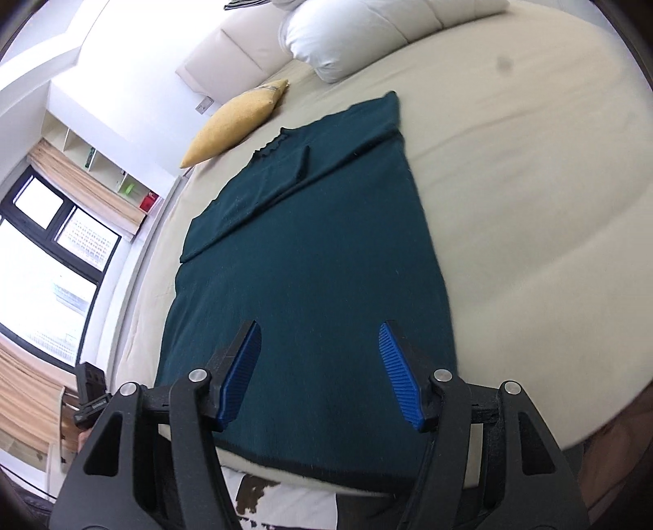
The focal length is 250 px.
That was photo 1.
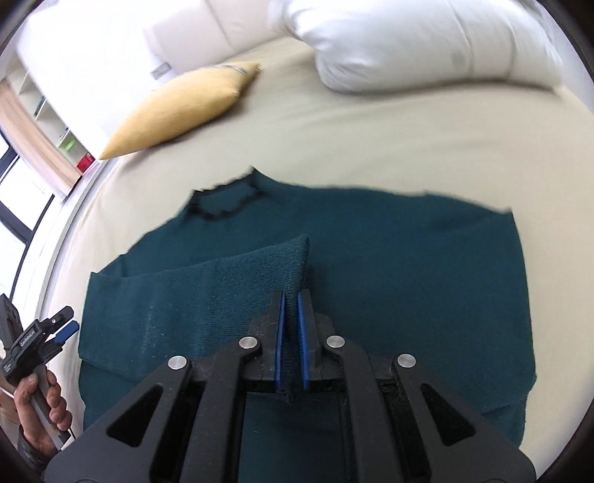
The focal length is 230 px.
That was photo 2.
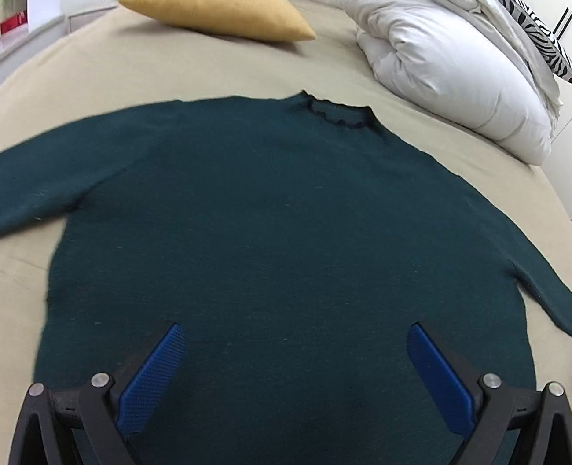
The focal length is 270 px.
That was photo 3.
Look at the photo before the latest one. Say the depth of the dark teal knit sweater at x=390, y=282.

I'd estimate 150 mm.

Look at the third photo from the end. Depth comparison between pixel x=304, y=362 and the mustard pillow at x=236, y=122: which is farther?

The farther one is the mustard pillow at x=236, y=122.

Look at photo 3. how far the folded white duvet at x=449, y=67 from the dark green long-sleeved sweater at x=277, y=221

About 449 mm, straight-line.

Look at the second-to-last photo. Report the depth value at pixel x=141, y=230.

322 mm or so.

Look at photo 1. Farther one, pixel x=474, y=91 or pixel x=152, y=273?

The more distant is pixel x=152, y=273.

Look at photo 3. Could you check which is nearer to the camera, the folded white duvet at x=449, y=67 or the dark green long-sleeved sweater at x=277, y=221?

Should be the dark green long-sleeved sweater.

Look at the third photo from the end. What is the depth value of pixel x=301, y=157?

Estimated at 403 mm.

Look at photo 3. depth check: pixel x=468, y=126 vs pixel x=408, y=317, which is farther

Farther: pixel x=468, y=126

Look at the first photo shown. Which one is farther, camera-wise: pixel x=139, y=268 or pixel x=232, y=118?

Pixel x=139, y=268.

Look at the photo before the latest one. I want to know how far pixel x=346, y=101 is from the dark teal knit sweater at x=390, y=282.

~302 mm

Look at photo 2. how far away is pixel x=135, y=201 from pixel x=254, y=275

They're about 400 mm apart.

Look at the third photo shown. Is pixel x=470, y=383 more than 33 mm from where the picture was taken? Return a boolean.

true

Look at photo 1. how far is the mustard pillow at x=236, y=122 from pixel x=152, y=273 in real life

Estimated: 610 mm.

